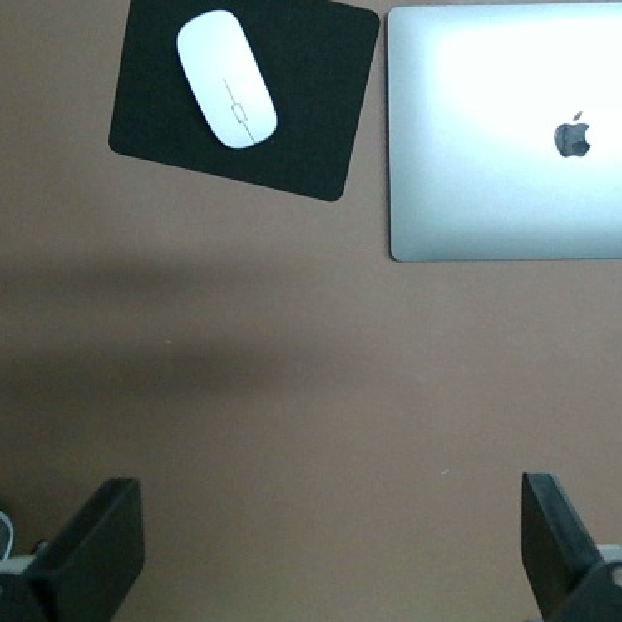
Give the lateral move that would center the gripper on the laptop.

6 inches right.

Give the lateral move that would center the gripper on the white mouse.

4 inches left.

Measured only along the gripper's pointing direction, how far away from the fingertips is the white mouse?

15 inches.

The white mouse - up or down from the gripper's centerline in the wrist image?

Up.

